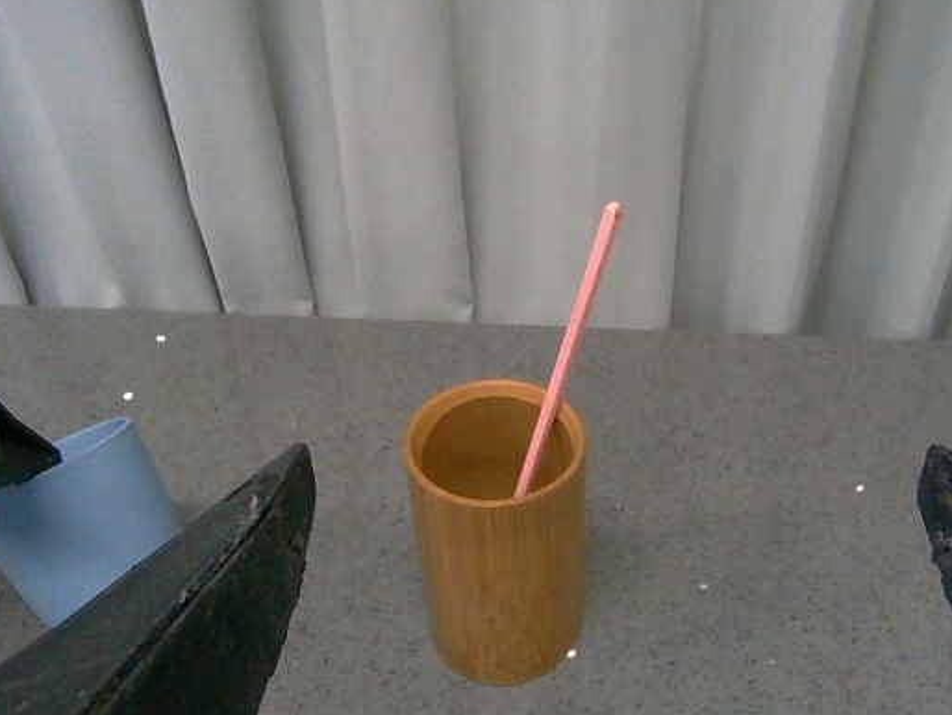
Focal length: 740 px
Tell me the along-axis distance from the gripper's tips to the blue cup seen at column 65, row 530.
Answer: The blue cup seen at column 65, row 530: 7 inches.
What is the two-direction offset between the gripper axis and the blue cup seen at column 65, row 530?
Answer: Move the gripper 9 inches to the left and 8 inches down.
